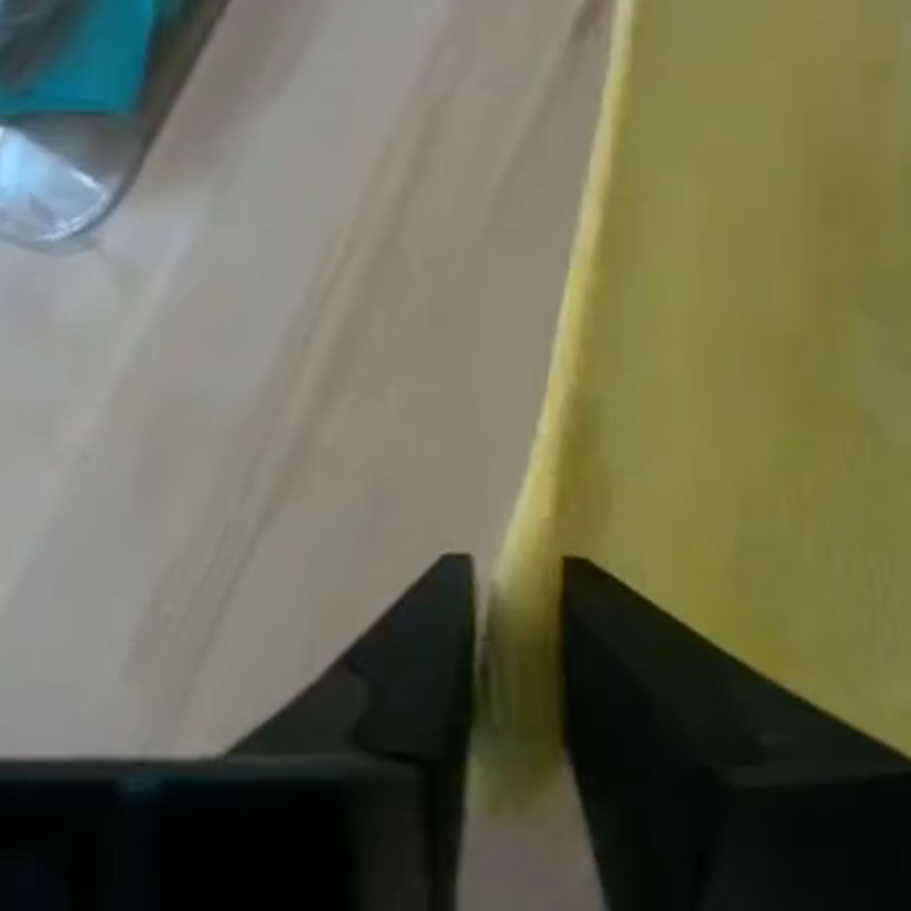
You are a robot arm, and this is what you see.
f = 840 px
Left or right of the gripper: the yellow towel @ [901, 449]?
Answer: right
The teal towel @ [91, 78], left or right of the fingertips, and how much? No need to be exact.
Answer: 13 cm left
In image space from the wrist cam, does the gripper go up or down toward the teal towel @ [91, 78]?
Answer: up
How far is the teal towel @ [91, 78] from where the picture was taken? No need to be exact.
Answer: ~27 cm
